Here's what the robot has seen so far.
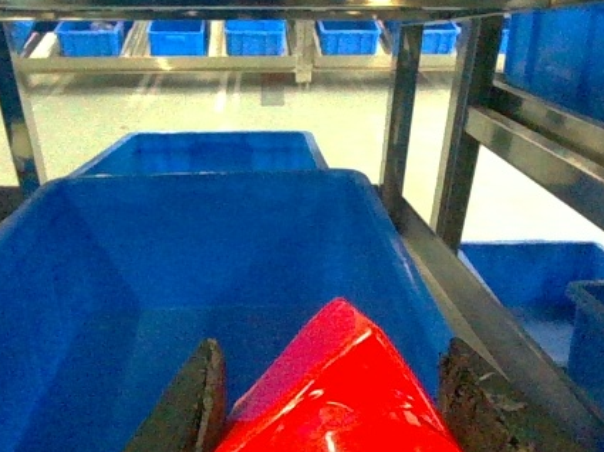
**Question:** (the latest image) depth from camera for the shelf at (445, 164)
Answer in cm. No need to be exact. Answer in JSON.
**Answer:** {"value_cm": 101}

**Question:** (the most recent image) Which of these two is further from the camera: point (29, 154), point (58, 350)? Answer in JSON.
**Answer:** {"value": "point (29, 154)"}

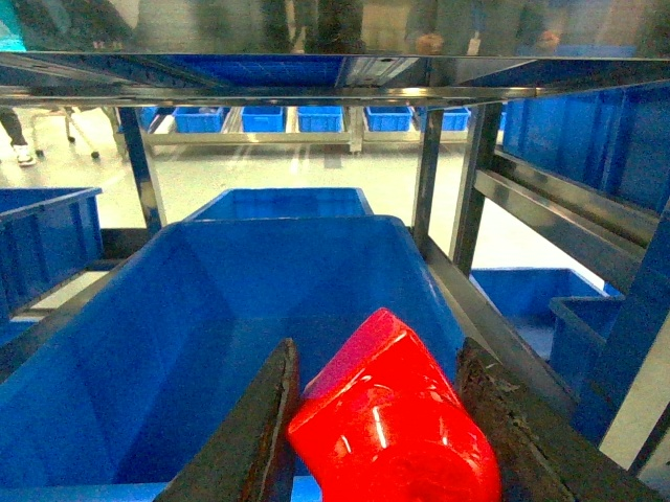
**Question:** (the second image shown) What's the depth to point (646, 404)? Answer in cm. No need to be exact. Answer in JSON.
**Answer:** {"value_cm": 31}

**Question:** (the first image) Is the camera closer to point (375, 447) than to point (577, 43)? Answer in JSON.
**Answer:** {"value": true}

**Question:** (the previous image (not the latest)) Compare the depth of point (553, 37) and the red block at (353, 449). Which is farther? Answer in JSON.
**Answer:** {"value": "point (553, 37)"}

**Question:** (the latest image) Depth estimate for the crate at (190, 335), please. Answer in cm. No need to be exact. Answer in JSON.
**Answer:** {"value_cm": 61}

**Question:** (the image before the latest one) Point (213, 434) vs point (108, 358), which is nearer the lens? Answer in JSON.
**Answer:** {"value": "point (213, 434)"}

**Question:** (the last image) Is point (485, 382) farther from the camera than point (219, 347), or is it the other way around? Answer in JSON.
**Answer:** {"value": "point (219, 347)"}

